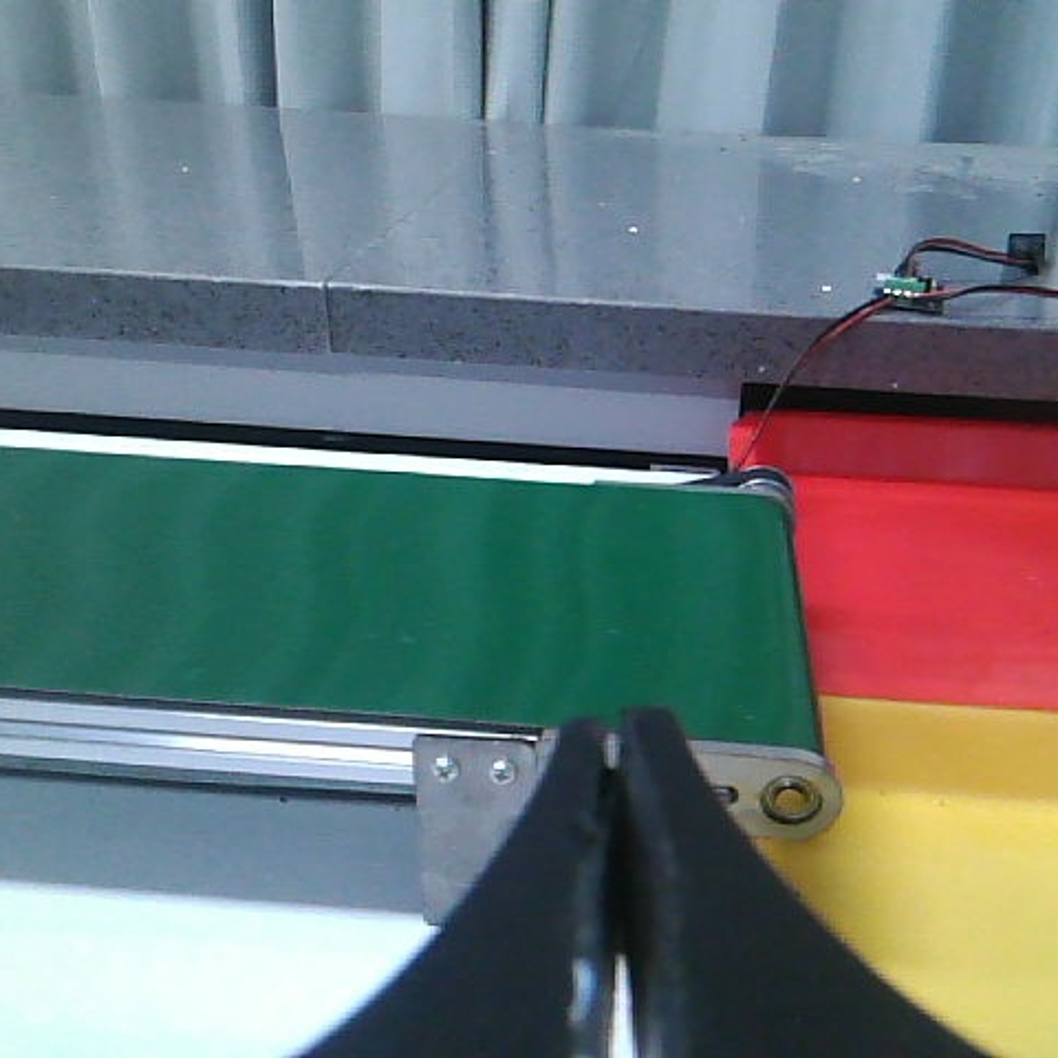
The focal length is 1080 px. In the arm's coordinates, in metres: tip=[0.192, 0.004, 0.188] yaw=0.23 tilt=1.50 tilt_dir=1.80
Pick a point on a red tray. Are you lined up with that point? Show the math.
Red tray: at (995, 563)
Going straight down, the gripper lands: below the picture
Gap right in the picture: about 0.178 m
Gap up in the picture: about 0.367 m
Picture right, in the arm's axes = (cos(yaw), sin(yaw)) = (cos(0.23), sin(0.23)) = (0.974, 0.228)
Picture up, in the arm's axes = (-sin(yaw), cos(yaw)) = (-0.228, 0.974)
Move = gap right * picture right + gap up * picture up = 0.178 * (0.974, 0.228) + 0.367 * (-0.228, 0.974) = (0.090, 0.398) m
Target = tip + move = (0.192, 0.004) + (0.090, 0.398) = (0.282, 0.402) m
Distance to move = sqrt(0.090^2 + 0.398^2) = 0.408 m
Lined up (within 0.02 m)? 0.408 >= 0.02, so no
